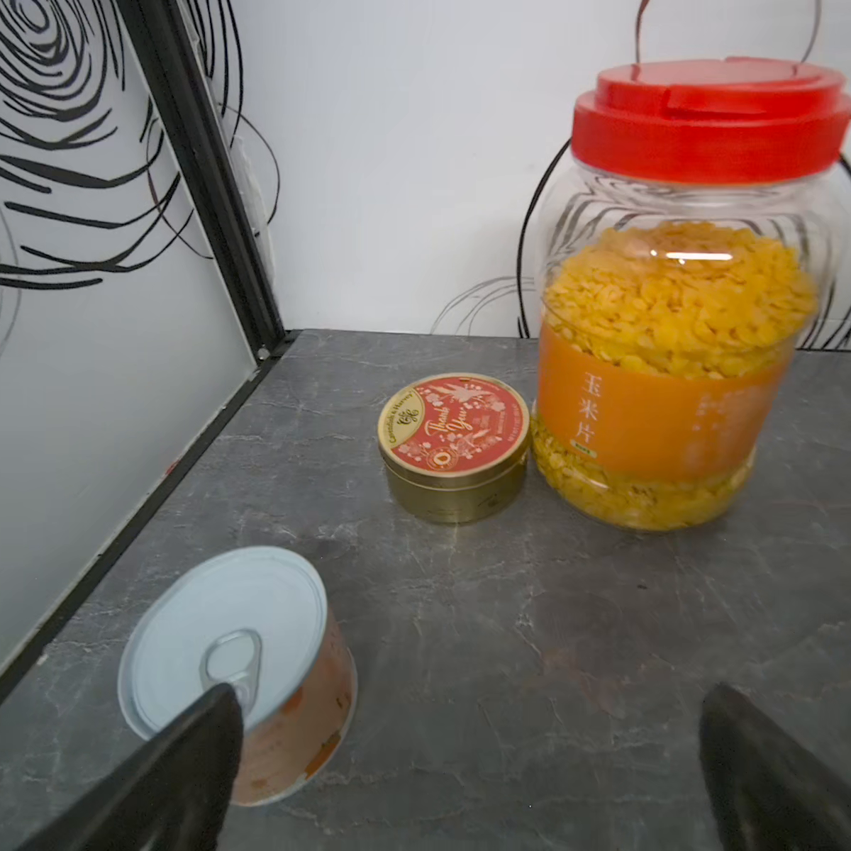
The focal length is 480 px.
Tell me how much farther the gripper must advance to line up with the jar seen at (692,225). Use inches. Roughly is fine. 6in.
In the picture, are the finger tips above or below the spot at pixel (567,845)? Above.
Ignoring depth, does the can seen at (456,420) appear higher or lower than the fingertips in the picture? Higher.
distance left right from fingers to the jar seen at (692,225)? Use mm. Right by 87mm.
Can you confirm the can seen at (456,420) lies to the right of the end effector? No.
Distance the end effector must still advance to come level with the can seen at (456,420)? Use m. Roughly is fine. 0.21m.
